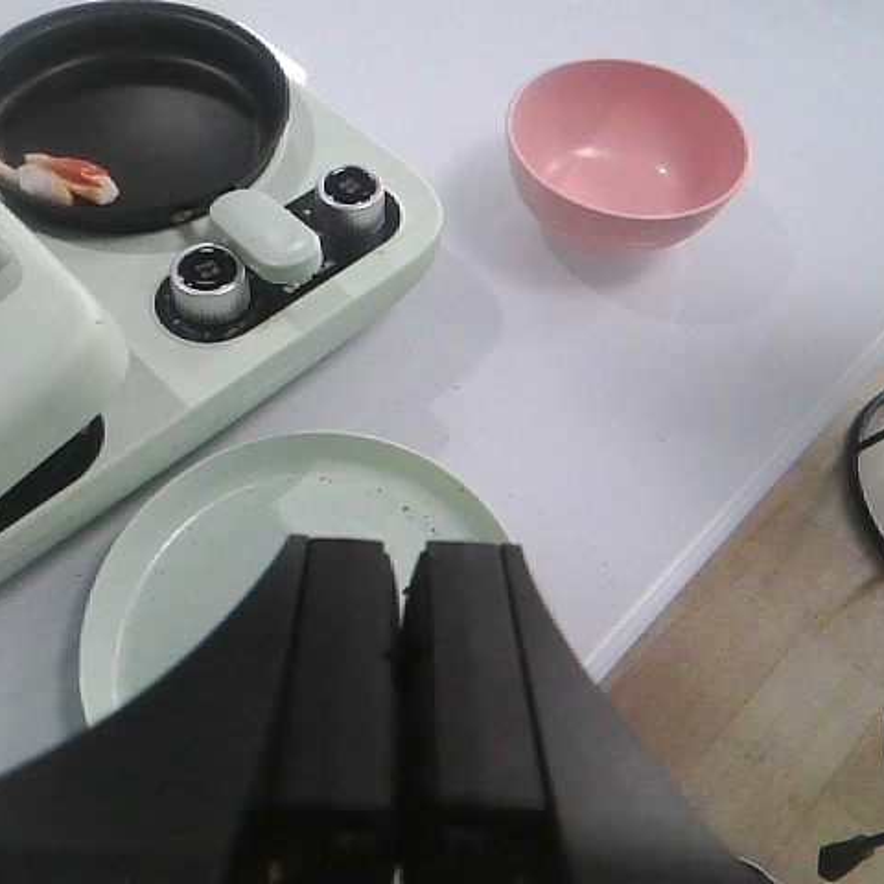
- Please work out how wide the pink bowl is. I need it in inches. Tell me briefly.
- Something like 5.1in.
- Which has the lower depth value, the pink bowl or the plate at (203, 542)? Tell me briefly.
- The plate.
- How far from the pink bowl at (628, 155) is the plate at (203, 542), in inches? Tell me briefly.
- Just about 13.5in.
